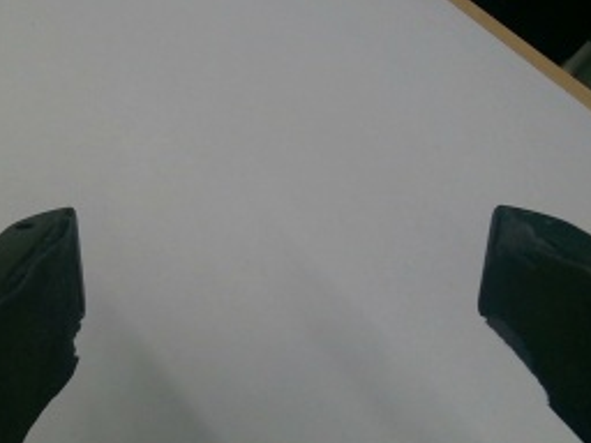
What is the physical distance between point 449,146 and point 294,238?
0.125 metres

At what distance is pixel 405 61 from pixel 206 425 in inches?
9.96

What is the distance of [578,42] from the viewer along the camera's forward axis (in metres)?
1.506

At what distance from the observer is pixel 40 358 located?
75 mm

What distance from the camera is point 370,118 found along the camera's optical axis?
261mm

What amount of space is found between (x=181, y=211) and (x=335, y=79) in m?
0.134

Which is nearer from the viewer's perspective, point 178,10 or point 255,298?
point 255,298

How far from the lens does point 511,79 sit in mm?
359

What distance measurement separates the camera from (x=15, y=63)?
0.606ft

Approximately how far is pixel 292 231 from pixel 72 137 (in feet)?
0.292

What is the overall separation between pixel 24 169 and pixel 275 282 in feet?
0.308

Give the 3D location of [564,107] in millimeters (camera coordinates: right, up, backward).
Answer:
(184, 79, -365)

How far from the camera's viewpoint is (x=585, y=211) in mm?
288

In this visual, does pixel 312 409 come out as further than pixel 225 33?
No

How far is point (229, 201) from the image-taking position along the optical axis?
188 mm

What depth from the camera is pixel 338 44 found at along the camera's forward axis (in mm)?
295

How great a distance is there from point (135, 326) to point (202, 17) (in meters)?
0.178

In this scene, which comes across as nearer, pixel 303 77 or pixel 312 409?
pixel 312 409

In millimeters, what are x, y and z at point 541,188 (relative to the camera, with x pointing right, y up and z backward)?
(132, 18, -286)

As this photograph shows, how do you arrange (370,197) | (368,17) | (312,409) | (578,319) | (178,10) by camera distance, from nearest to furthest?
(578,319) < (312,409) < (370,197) < (178,10) < (368,17)

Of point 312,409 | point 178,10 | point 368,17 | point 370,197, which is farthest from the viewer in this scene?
point 368,17

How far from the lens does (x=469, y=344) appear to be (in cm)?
19.5

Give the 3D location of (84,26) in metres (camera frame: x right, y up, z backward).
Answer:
(-0.096, 0.089, -0.215)
